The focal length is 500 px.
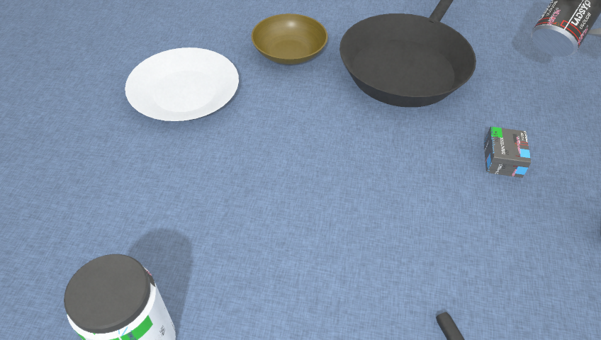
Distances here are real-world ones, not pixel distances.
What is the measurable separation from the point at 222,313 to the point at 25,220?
31.8 cm

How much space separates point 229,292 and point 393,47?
577 mm

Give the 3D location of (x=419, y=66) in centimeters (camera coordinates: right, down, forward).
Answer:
(22.1, -19.1, 92.7)

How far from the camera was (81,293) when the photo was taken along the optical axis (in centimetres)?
48.2

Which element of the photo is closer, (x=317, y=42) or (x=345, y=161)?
(x=345, y=161)

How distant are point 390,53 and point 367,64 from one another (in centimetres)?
5.6

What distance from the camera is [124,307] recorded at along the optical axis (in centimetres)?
47.3

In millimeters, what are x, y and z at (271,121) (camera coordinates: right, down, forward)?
(-48, -81, 835)

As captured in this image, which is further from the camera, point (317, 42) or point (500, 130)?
point (317, 42)

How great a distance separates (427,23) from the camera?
3.144ft

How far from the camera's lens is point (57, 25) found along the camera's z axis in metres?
1.000

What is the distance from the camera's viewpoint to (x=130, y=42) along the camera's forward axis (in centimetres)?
96.7

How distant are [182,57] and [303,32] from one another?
0.237 metres

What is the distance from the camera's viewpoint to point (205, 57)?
0.914m

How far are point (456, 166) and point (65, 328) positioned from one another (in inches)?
23.05

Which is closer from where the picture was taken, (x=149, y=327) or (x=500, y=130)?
(x=149, y=327)

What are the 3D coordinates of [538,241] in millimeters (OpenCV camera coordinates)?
(329, 99, 692)

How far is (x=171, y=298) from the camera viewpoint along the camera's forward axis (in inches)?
24.80

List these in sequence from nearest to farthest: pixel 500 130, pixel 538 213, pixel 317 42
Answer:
1. pixel 538 213
2. pixel 500 130
3. pixel 317 42

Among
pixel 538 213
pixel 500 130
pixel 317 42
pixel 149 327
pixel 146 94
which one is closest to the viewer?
pixel 149 327

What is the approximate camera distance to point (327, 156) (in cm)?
78.6

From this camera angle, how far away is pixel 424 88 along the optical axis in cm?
88.7

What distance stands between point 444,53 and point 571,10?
0.768ft
